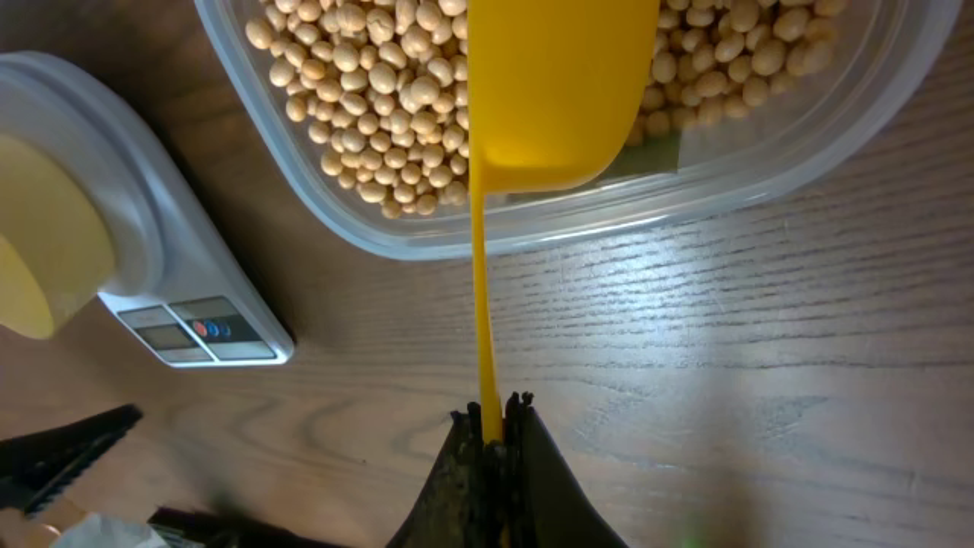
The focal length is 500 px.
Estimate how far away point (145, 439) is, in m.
0.560
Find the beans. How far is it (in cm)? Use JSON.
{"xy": [366, 92], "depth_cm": 14.3}
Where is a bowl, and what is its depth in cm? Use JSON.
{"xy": [37, 229], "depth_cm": 23.9}
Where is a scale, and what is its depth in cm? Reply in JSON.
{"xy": [160, 242], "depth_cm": 28.4}
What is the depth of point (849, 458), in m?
0.214
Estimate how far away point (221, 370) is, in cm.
39.7
